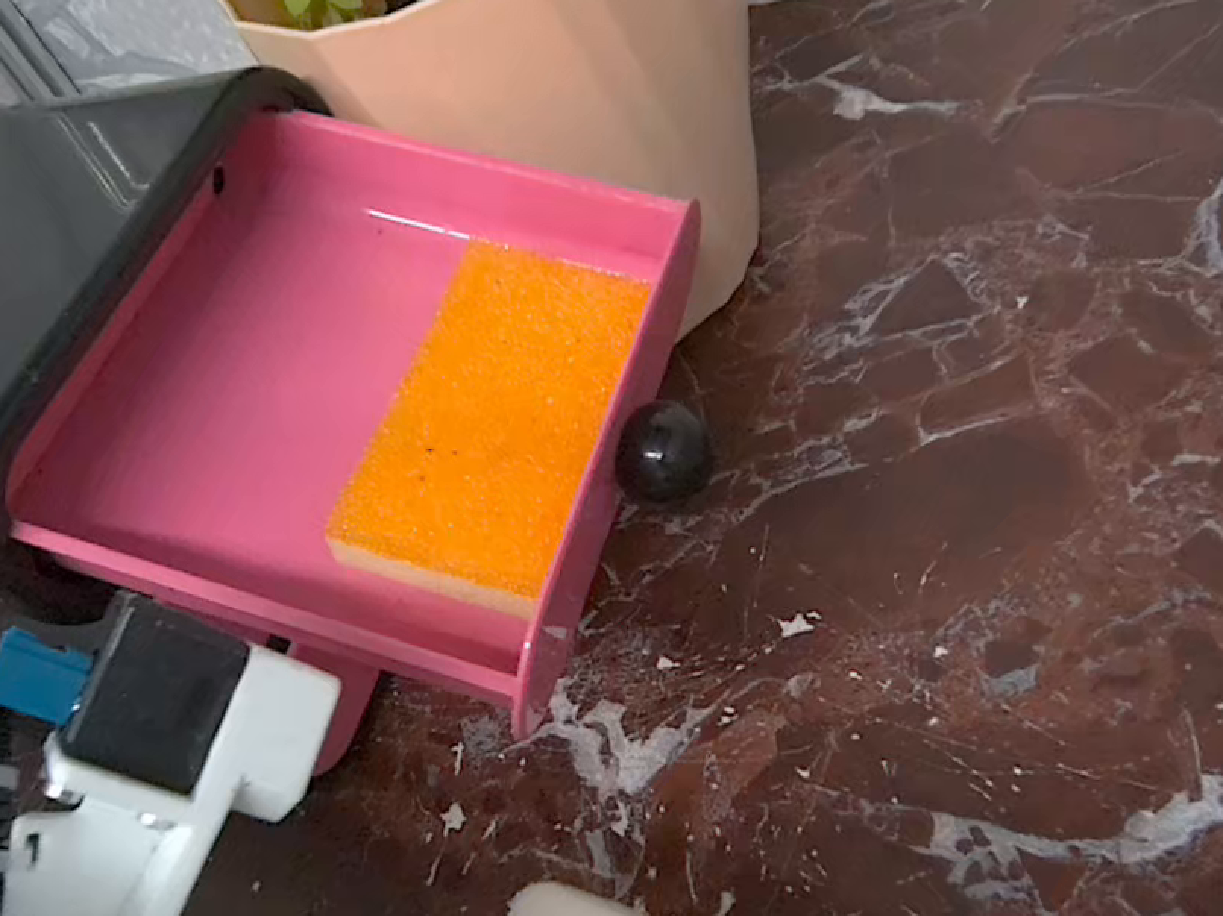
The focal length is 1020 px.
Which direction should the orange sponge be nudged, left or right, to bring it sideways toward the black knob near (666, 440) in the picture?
right

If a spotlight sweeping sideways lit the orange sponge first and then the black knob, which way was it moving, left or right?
right

